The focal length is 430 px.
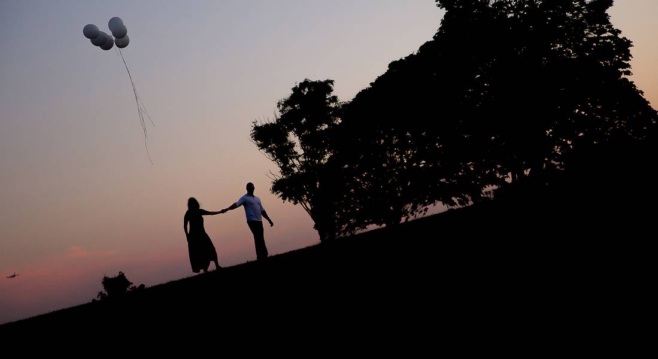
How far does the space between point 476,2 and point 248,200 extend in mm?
18670

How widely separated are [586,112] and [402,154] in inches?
461

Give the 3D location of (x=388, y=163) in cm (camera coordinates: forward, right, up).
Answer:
(3184, 441, 121)

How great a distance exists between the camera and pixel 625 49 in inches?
864

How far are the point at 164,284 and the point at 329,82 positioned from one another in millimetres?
25090

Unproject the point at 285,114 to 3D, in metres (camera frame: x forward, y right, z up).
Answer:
(35.88, -3.63, 5.39)

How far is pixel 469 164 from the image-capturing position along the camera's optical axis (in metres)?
27.5

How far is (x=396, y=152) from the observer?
3092 cm

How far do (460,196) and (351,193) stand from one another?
8631mm

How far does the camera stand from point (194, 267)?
13570 millimetres

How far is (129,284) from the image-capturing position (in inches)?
2250

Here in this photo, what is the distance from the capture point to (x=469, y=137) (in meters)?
25.8

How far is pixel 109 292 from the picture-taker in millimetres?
52344

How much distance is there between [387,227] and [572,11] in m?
17.1

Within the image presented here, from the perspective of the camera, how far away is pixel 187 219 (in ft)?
44.2

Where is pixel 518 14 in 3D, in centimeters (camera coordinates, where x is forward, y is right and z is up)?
(2370, 1037, 908)

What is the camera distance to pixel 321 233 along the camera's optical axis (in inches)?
1400
